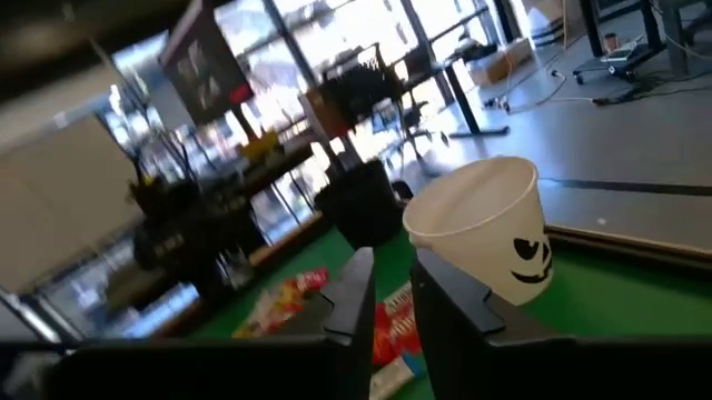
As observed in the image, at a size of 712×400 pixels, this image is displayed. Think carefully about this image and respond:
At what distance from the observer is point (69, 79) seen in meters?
2.98

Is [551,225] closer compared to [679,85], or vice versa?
[551,225]

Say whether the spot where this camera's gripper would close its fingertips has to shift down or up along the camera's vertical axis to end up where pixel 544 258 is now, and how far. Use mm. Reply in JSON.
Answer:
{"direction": "down", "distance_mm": 39}

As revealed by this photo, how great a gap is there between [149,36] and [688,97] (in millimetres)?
4172

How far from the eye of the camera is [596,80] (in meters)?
3.29

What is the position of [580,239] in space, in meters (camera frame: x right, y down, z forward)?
(0.235, 0.041, 0.389)

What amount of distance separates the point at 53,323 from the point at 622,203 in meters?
3.86

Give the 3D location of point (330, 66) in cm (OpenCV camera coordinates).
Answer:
(-22.2, -95.5, 254.7)

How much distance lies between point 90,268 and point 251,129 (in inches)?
92.19

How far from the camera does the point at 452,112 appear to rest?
4132 mm

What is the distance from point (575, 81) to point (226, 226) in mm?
3924

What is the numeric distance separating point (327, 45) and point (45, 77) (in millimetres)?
2502

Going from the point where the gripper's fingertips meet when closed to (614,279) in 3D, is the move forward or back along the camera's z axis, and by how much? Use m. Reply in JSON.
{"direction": "forward", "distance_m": 0.233}

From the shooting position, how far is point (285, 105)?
12.294ft

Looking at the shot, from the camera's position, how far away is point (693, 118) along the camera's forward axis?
2084 millimetres

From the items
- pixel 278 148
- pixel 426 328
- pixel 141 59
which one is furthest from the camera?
pixel 141 59

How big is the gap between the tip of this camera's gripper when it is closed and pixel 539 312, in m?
0.31

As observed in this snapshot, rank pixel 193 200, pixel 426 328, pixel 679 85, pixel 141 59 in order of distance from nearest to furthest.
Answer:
1. pixel 426 328
2. pixel 193 200
3. pixel 679 85
4. pixel 141 59

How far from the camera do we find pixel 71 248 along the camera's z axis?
8.836 feet

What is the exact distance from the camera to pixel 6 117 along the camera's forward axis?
282.0 centimetres

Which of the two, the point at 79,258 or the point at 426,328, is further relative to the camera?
the point at 79,258

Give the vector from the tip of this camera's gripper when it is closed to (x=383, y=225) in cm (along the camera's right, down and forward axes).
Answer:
(2.5, 2.2, 51.4)

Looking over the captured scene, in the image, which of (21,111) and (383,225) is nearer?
(383,225)

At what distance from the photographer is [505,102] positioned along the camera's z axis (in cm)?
398.2

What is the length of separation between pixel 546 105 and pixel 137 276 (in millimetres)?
3596

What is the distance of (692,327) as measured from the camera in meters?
0.27

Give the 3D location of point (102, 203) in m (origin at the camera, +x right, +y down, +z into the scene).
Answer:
(-1.956, 0.018, 2.700)
